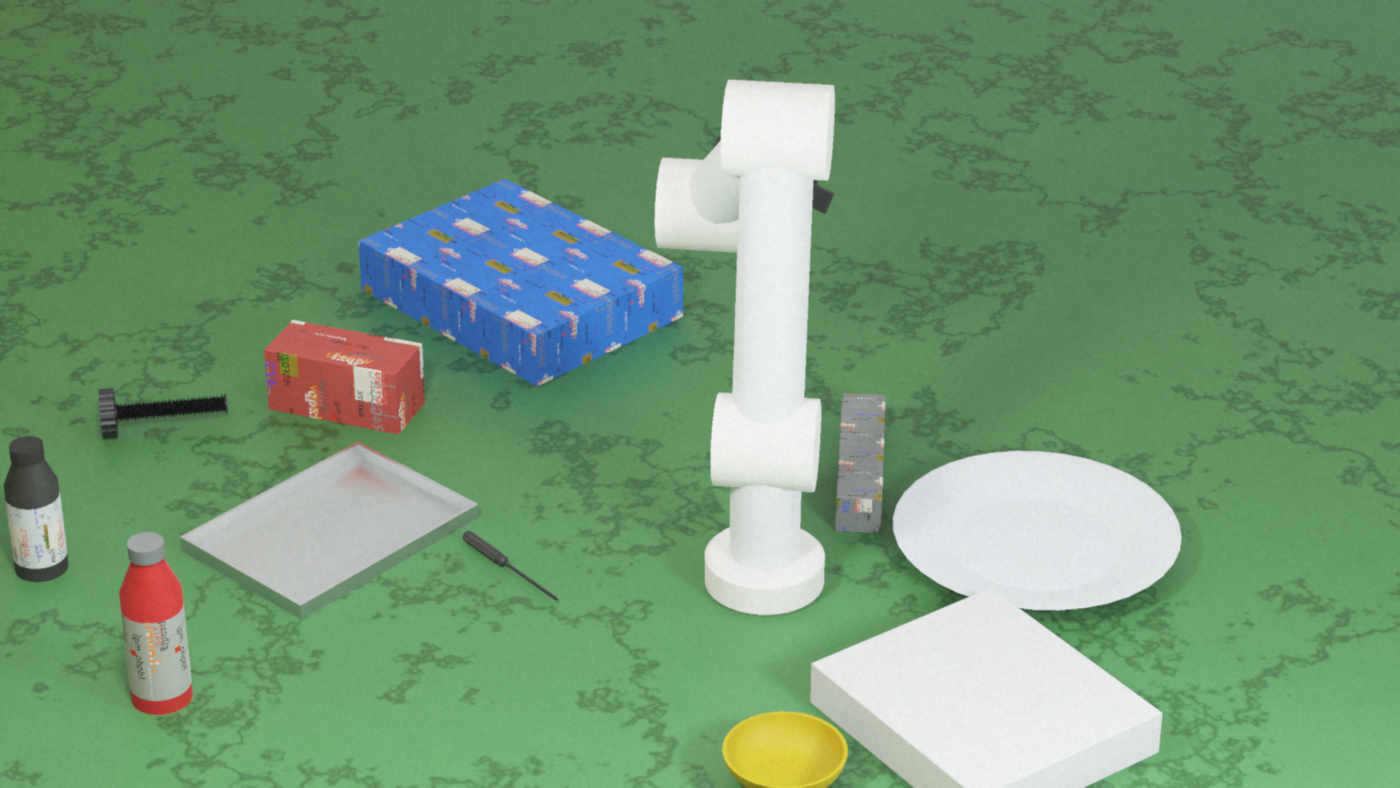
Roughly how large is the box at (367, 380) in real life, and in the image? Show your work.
Physical size ≈ 15.6 cm
Edges: (265, 362), (423, 391)
Apparent size = √((423 − 265)² + (391 − 362)²) = 161 px
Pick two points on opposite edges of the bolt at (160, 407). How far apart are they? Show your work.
Physical size ≈ 12.0 cm
Edges: (100, 414), (226, 401)
Apparent size = √((226 − 100)² + (414 − 401)²) = 127 px
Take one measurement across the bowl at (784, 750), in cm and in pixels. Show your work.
Physical size ≈ 10.2 cm
Edges: (723, 750), (847, 750)
Apparent size = 847 − 723 = 124 px
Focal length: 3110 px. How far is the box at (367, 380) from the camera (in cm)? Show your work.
Depth = focal length × physical size / apparent size = 3110 × 15.6 / 161 = 301.3 cm
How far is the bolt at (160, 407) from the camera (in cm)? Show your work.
Depth = focal length × physical size / apparent size = 3110 × 12.0 / 127 = 293.9 cm
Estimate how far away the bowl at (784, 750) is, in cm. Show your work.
Depth = focal length × physical size / apparent size = 3110 × 10.2 / 124 = 255.8 cm
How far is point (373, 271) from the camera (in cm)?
322.9
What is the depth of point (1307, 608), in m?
2.765
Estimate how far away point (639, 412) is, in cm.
304.9
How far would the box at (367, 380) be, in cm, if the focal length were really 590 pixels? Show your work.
Depth = focal length × physical size / apparent size = 590 × 15.6 / 161 = 57.2 cm
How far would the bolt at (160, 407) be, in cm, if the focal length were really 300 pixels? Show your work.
Depth = focal length × physical size / apparent size = 300 × 12.0 / 127 = 28.3 cm
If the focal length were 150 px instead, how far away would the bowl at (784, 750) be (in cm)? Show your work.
Depth = focal length × physical size / apparent size = 150 × 10.2 / 124 = 12.3 cm
